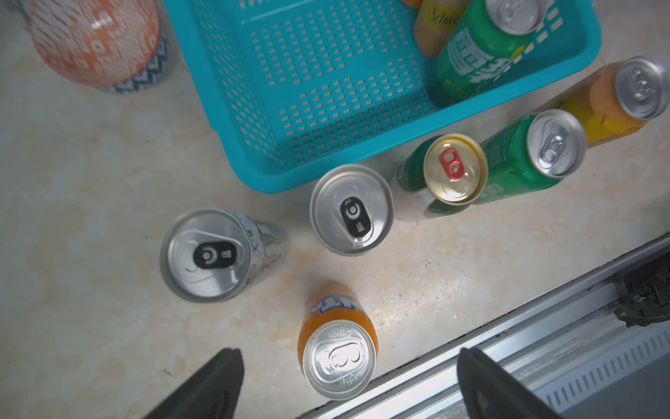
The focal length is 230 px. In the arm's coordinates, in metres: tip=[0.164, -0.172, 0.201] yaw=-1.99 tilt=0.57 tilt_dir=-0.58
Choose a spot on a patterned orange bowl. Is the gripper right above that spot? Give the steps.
Patterned orange bowl: at (94, 38)
Going straight down, the gripper lands at: (330, 298)
Error right in the picture ≈ -0.206 m
Error up in the picture ≈ 0.208 m
Picture right, in the arm's axes = (cos(yaw), sin(yaw)) = (cos(-1.99), sin(-1.99)) = (-0.407, -0.913)
Picture up, in the arm's axes = (-sin(yaw), cos(yaw)) = (0.913, -0.407)
Move = error right · picture right + error up · picture up = -0.206 · (-0.407, -0.913) + 0.208 · (0.913, -0.407) = (0.274, 0.103) m
New position = tip + move = (0.164, -0.172) + (0.274, 0.103) = (0.438, -0.069) m
Distance to move = √(0.274² + 0.103²) = 0.293 m
Lined up (within 0.02 m)? 0.293 ≥ 0.02, so no
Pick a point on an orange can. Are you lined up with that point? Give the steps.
Orange can: at (338, 346)
Going straight down, the gripper lands at: (330, 298)
Error right in the picture ≈ 0.004 m
Error up in the picture ≈ -0.027 m
Picture right, in the arm's axes = (cos(yaw), sin(yaw)) = (cos(-1.99), sin(-1.99)) = (-0.407, -0.913)
Picture up, in the arm's axes = (-sin(yaw), cos(yaw)) = (0.913, -0.407)
Move = error right · picture right + error up · picture up = 0.004 · (-0.407, -0.913) + (-0.027) · (0.913, -0.407) = (-0.026, 0.007) m
New position = tip + move = (0.164, -0.172) + (-0.026, 0.007) = (0.138, -0.165) m
Distance to move = √((-0.026)² + 0.007²) = 0.027 m
Lined up (within 0.02 m)? 0.027 ≥ 0.02, so no
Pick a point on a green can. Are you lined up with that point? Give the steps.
Green can: at (494, 31)
Going straight down, the gripper lands at: (330, 298)
Error right in the picture ≈ 0.134 m
Error up in the picture ≈ 0.208 m
Picture right, in the arm's axes = (cos(yaw), sin(yaw)) = (cos(-1.99), sin(-1.99)) = (-0.407, -0.913)
Picture up, in the arm's axes = (-sin(yaw), cos(yaw)) = (0.913, -0.407)
Move = error right · picture right + error up · picture up = 0.134 · (-0.407, -0.913) + 0.208 · (0.913, -0.407) = (0.135, -0.207) m
New position = tip + move = (0.164, -0.172) + (0.135, -0.207) = (0.299, -0.379) m
Distance to move = √(0.135² + (-0.207)²) = 0.247 m
Lined up (within 0.02 m)? 0.247 ≥ 0.02, so no
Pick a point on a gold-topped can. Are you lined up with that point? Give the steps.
Gold-topped can: at (438, 181)
Going straight down, the gripper lands at: (330, 298)
Error right in the picture ≈ 0.084 m
Error up in the picture ≈ 0.089 m
Picture right, in the arm's axes = (cos(yaw), sin(yaw)) = (cos(-1.99), sin(-1.99)) = (-0.407, -0.913)
Picture up, in the arm's axes = (-sin(yaw), cos(yaw)) = (0.913, -0.407)
Move = error right · picture right + error up · picture up = 0.084 · (-0.407, -0.913) + 0.089 · (0.913, -0.407) = (0.047, -0.113) m
New position = tip + move = (0.164, -0.172) + (0.047, -0.113) = (0.211, -0.285) m
Distance to move = √(0.047² + (-0.113)²) = 0.122 m
Lined up (within 0.02 m)? 0.122 ≥ 0.02, so no
